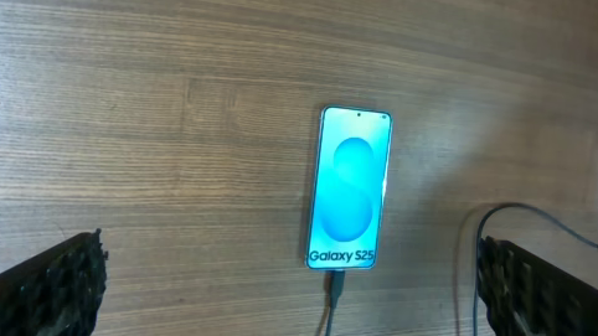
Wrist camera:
Report the distance the phone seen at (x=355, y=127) lies ahead of the fingertips along the gripper's heading.
=> 0.251 metres
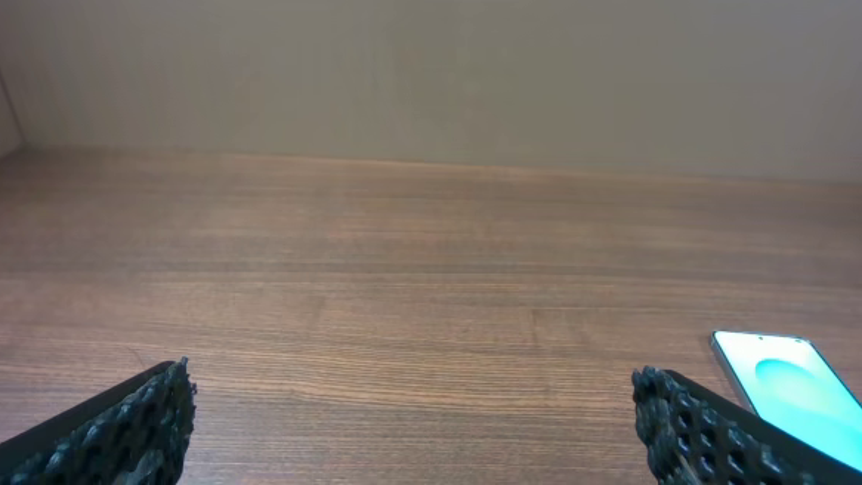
Report the distance the phone lies ahead of the fingertips along the gripper's heading.
=> 0.163 metres
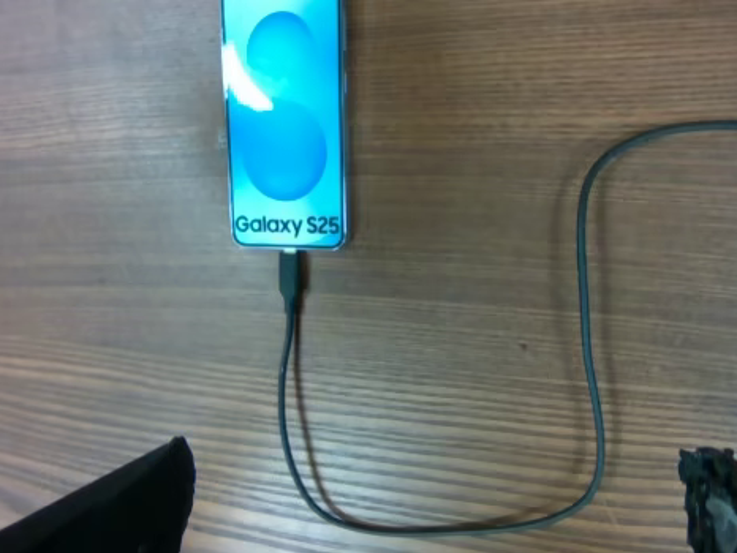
Report the distance the phone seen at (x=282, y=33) lies ahead of the fingertips along the gripper's heading.
=> 0.219 metres
